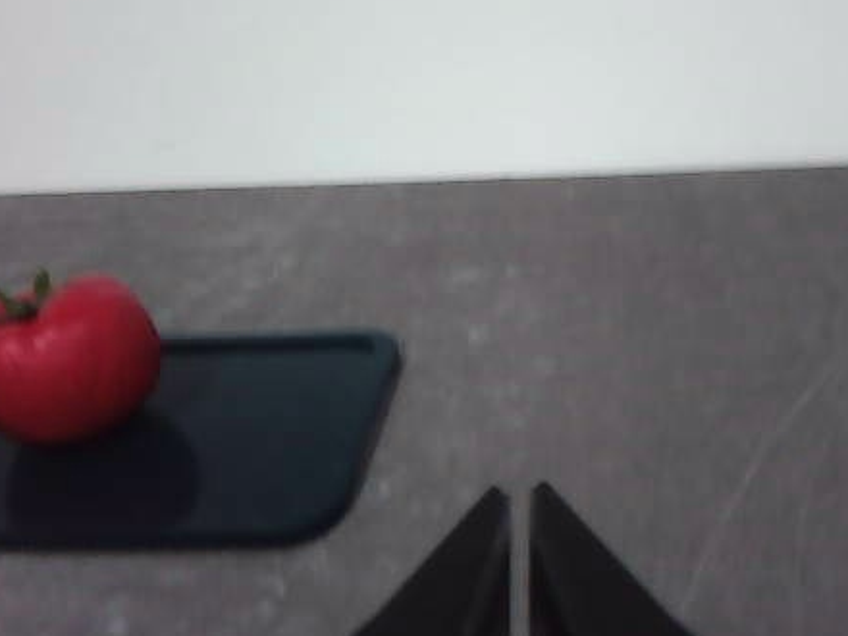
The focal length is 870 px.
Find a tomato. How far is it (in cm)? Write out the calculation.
Location: (56, 365)
Edge pixels: (55, 290), (55, 442)
Size in the image = 442 - 290 = 152 px
Physical size ~ 6.5 cm
Distance = focal length * physical size / size in the image = 870 * 6.5 / 152 = 37.2 cm
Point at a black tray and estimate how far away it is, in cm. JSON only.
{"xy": [243, 451], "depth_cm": 38.4}
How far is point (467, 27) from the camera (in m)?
0.671
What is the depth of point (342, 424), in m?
0.399
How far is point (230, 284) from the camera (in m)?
0.554
